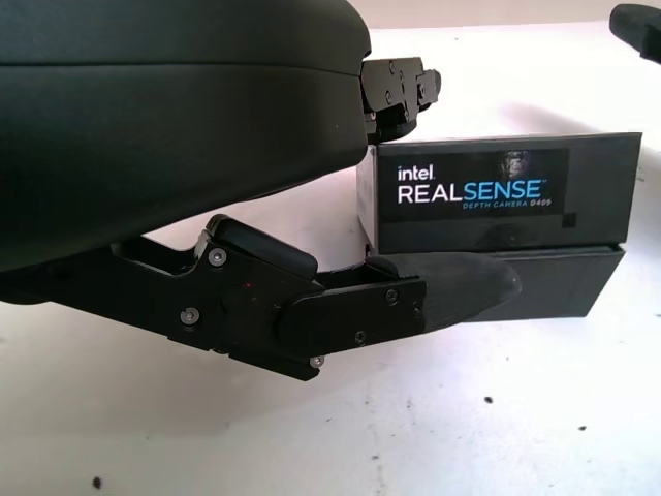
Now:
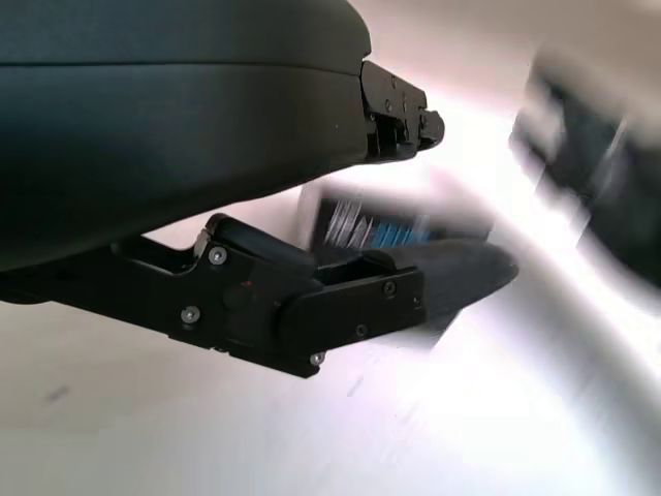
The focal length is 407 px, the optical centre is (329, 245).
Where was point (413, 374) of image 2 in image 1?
[558, 366]
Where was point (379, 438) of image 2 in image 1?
[534, 473]
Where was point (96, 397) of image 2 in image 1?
[142, 475]
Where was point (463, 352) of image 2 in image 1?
[622, 321]
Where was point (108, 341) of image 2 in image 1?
[152, 397]
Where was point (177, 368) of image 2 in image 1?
[237, 417]
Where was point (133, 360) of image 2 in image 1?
[183, 416]
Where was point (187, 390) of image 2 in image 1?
[253, 445]
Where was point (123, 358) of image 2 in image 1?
[170, 415]
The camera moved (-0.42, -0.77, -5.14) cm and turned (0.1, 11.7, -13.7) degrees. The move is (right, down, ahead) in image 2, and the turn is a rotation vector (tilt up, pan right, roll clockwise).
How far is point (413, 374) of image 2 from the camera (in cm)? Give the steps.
Match in image 1: (558, 366)
Lens distortion: small
With the camera's turn undone = (558, 366) rotated by (-0.1, -11.7, 13.7) degrees = (428, 395)
Shift in y = 395 − 374 = 21 px
Pixels from centre = 395 − 245 = 150 px
Depth = (focal length × move down − pixels from centre × move ahead) ÷ shift = (407 × (-0.77) − 150 × (-5.14)) ÷ 21 = (-313.39 − (-771)) ÷ 21 = 457.61 ÷ 21 = 21.8 cm
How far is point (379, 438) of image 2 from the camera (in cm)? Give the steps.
Match in image 1: (534, 473)
Lens distortion: small
With the camera's turn undone = (534, 473) rotated by (-0.1, -11.7, 13.7) degrees = (385, 490)
Shift in y = 490 − 438 = 52 px
Pixels from centre = 490 − 245 = 245 px
Depth = (focal length × move down − pixels from centre × move ahead) ÷ shift = (407 × (-0.77) − 245 × (-5.14)) ÷ 52 = (-313.39 − (-1259.3)) ÷ 52 = 945.91 ÷ 52 = 18.2 cm
